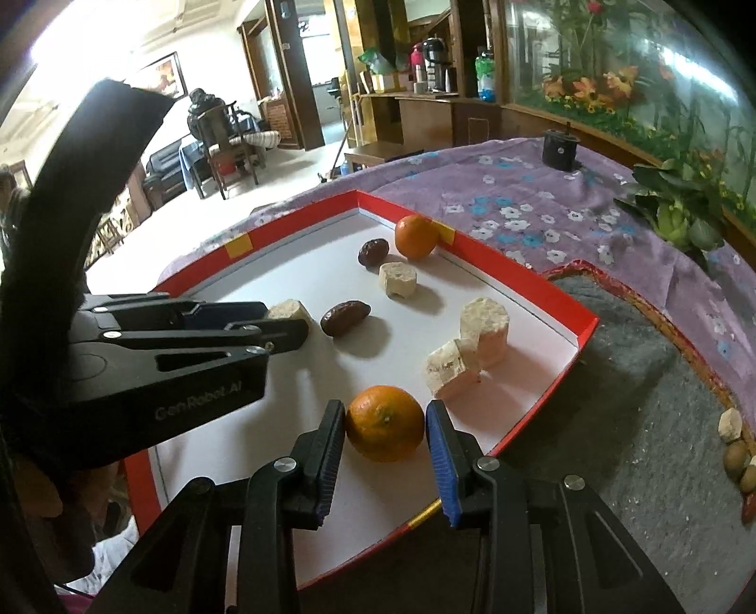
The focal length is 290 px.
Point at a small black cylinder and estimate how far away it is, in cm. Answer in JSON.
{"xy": [560, 149], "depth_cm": 33.1}
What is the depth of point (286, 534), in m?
0.054
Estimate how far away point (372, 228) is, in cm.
26.5
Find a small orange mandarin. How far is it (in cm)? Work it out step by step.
Position in the image: (385, 423)
Edge pixels: (385, 385), (385, 463)
Span in pixels = 463 − 385 = 78 px
Physical span ≈ 3.1 cm
Depth = focal length × physical span ÷ span in pixels = 290 × 3.1 ÷ 78 = 11.5 cm
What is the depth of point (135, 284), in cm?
172.2
